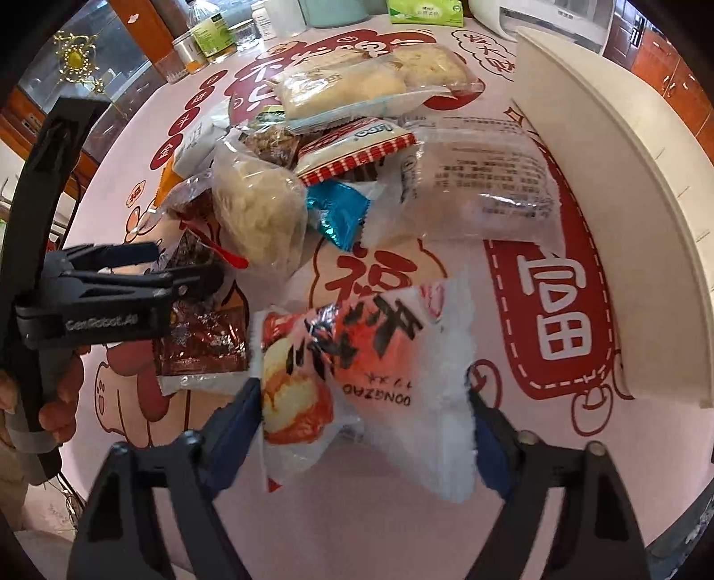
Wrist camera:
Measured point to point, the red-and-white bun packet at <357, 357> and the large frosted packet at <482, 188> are 10.0 cm apart.
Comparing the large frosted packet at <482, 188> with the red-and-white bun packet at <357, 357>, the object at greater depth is the large frosted packet.
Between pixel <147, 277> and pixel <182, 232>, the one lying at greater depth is pixel <182, 232>.
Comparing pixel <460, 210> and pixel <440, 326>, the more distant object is pixel <460, 210>.
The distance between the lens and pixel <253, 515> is 12.6 cm.
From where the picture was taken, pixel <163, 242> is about 19.3 cm away.
